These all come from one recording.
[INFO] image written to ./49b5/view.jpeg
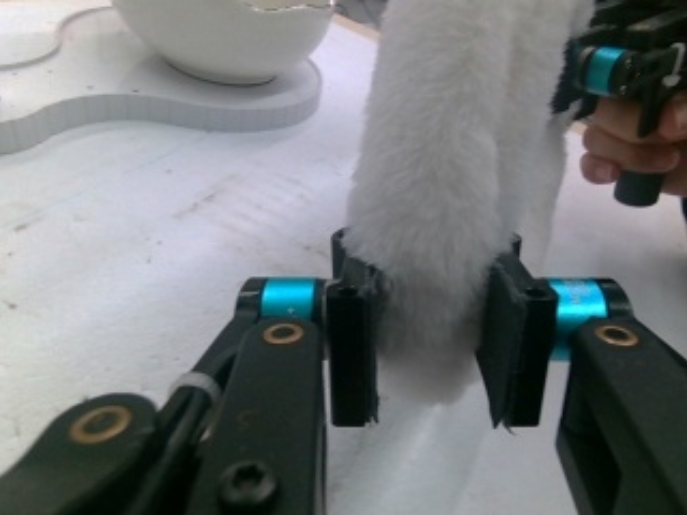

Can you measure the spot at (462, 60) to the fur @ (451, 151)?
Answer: 0.6 in
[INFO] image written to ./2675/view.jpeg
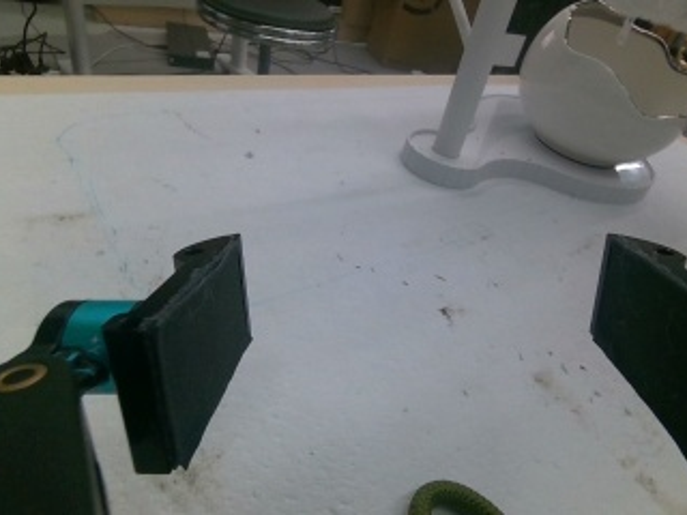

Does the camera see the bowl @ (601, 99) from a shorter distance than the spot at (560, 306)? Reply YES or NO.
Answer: NO
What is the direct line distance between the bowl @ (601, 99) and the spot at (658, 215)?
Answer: 4.3 in
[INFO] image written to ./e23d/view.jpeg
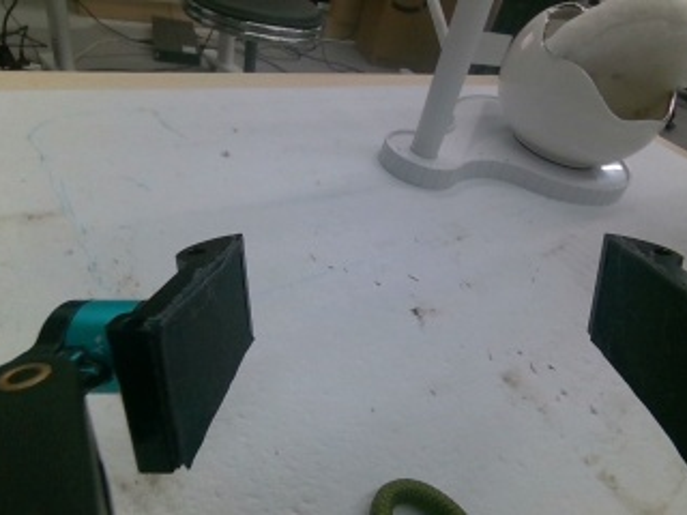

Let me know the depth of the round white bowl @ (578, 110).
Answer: 12.5 in
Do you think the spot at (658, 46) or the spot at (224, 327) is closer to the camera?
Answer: the spot at (224, 327)
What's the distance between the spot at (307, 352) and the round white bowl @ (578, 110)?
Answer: 10.4 in
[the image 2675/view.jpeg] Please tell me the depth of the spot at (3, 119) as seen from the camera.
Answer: 10.5 in
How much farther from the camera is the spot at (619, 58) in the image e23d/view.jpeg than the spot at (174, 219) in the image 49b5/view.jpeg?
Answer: 3.4 in
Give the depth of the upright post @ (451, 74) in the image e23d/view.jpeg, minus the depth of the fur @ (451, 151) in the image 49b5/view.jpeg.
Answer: 7.9 in
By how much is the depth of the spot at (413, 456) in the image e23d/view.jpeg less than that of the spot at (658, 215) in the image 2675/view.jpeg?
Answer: 7.2 in
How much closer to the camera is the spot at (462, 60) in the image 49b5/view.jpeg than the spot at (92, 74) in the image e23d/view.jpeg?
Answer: 9.8 in
